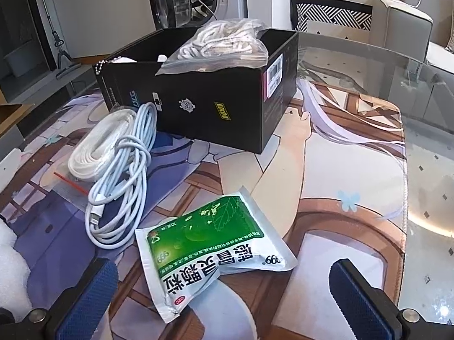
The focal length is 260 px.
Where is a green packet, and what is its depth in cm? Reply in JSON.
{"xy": [224, 237], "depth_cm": 14.4}
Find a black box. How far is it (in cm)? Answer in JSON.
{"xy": [227, 106], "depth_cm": 18.3}
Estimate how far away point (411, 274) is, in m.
0.517
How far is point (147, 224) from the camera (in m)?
0.168
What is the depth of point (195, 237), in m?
0.145
